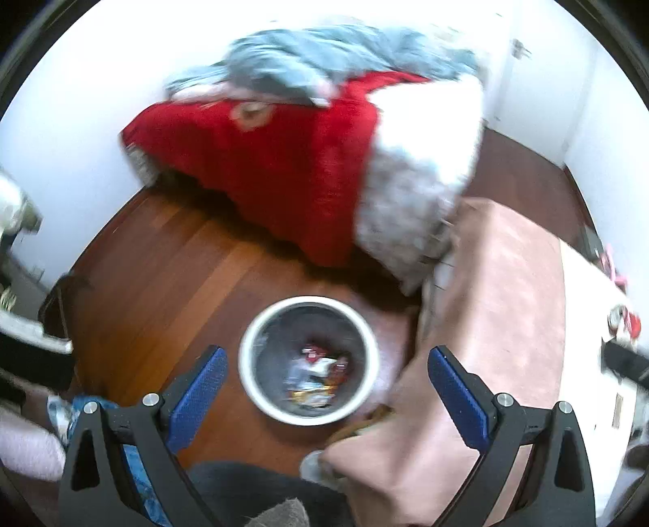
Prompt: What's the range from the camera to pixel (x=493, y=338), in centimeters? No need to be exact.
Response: 26 centimeters

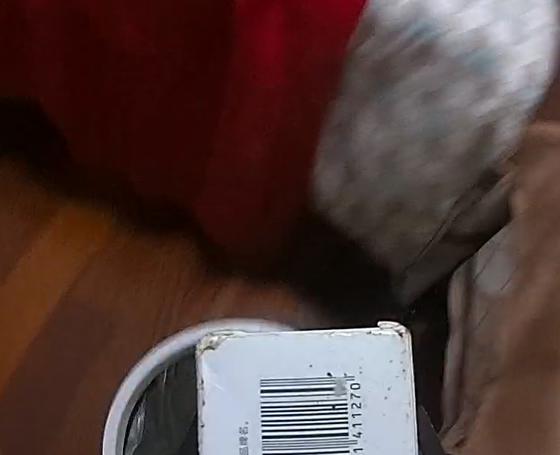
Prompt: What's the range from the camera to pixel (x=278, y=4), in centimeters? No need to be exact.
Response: 44 centimeters

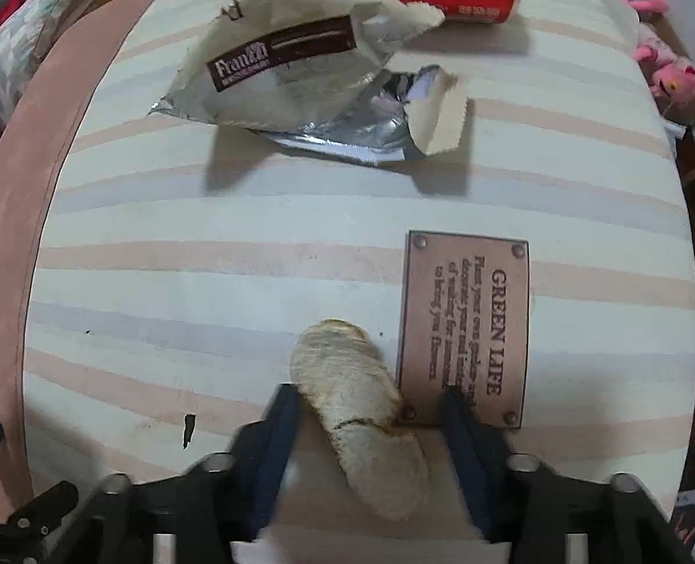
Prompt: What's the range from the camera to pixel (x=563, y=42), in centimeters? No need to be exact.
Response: 14 centimeters

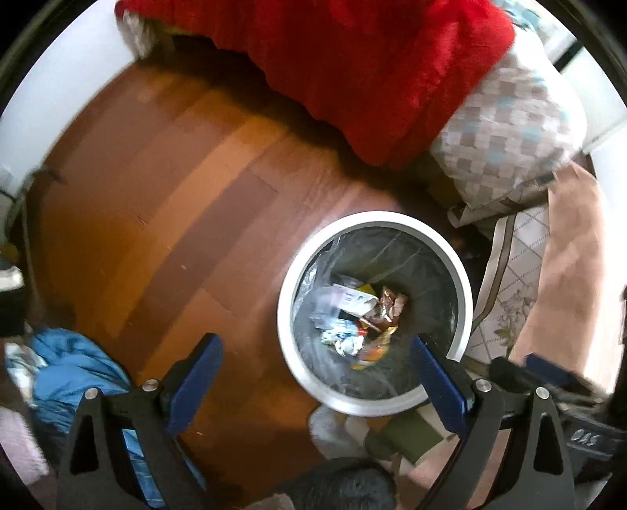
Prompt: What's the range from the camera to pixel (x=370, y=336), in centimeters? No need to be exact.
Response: 45 centimeters

